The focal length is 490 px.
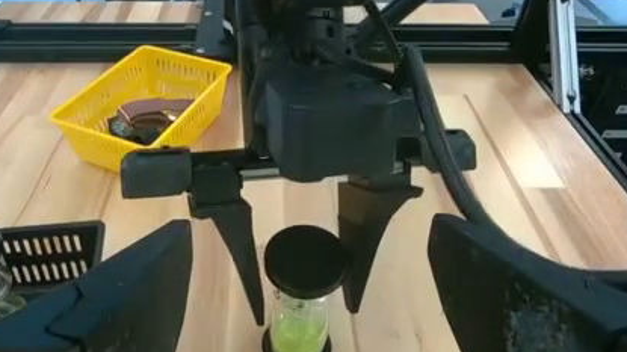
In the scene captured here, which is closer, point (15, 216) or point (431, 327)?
point (431, 327)

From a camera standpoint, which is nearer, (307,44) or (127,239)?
(307,44)

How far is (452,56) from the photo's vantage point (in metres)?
0.64

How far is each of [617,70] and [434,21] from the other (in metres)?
0.24

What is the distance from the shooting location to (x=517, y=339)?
80mm

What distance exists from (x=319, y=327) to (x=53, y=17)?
24.56 inches

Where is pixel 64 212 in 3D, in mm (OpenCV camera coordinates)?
(-217, 32, 410)

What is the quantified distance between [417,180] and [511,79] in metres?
0.24

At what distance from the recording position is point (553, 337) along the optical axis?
0.07 m

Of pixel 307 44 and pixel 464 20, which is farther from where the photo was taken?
pixel 464 20

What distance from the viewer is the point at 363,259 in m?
0.27

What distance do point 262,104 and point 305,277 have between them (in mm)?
99

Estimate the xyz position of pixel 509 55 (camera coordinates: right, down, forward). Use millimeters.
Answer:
(251, -156, 643)

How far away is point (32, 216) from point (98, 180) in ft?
0.21

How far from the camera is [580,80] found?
0.67 metres

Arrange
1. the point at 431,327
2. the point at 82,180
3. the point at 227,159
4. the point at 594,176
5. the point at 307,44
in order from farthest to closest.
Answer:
the point at 594,176
the point at 82,180
the point at 431,327
the point at 227,159
the point at 307,44

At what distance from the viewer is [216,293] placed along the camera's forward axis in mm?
363

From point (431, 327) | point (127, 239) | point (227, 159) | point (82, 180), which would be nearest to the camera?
point (227, 159)

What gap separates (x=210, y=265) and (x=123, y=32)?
39.5cm

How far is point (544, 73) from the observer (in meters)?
0.62

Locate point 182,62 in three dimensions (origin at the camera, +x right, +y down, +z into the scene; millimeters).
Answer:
(-141, -121, 509)

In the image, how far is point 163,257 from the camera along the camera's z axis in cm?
8.4

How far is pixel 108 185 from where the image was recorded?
43.7 centimetres
